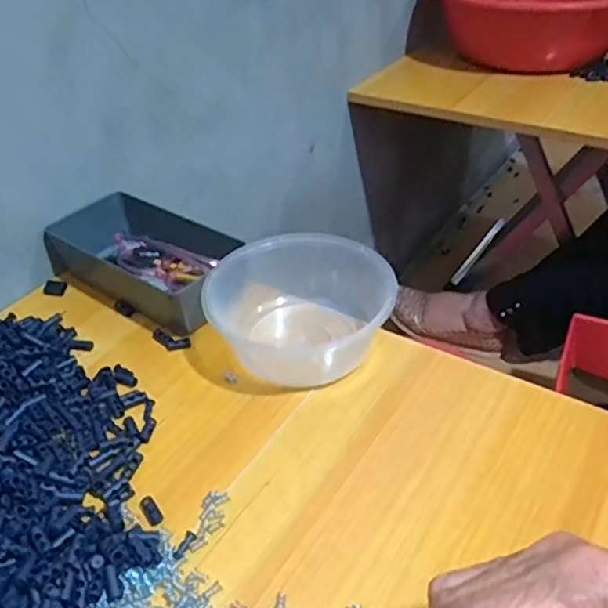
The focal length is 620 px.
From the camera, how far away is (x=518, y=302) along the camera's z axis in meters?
1.06

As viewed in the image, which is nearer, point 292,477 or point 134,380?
point 292,477

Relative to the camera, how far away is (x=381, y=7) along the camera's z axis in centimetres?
97.9

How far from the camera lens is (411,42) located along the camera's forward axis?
1096 millimetres

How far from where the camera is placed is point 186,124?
27.04 inches

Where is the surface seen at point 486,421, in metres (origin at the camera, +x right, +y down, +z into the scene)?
(0.127, 0.082, 0.436)

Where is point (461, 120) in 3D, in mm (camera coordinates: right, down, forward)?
(215, -252, 855)

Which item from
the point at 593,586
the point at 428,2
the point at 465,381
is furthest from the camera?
the point at 428,2

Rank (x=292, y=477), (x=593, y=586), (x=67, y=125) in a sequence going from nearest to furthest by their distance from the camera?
(x=593, y=586), (x=292, y=477), (x=67, y=125)

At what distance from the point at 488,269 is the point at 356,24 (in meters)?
0.58

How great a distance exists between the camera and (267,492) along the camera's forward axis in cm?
40.2

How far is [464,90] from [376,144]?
39.9cm

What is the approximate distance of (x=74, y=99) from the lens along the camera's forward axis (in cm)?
56.5

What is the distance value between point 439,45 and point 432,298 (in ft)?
1.48

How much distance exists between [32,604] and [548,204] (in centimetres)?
95.9

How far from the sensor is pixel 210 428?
44.5 cm

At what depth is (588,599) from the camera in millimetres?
203

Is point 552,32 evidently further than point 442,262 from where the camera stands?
No

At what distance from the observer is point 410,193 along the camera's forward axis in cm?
147.5

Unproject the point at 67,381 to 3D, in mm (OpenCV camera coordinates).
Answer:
(-181, 59, 477)

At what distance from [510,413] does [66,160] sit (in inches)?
17.49

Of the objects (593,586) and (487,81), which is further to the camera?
(487,81)

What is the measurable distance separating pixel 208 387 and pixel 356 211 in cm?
66.8
